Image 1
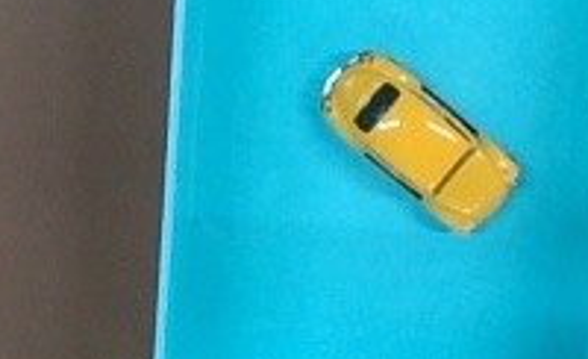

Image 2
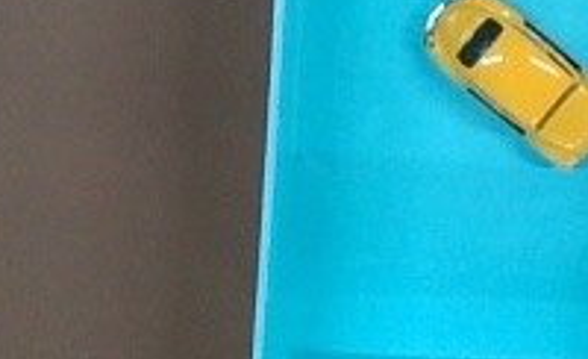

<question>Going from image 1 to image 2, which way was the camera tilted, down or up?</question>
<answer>down</answer>
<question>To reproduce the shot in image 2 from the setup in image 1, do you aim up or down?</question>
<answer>down</answer>
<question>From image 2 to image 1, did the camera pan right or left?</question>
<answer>right</answer>
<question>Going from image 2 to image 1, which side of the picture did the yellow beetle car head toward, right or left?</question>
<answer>left</answer>
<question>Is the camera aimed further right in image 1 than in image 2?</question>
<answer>yes</answer>
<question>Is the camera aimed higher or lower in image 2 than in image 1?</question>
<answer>lower</answer>
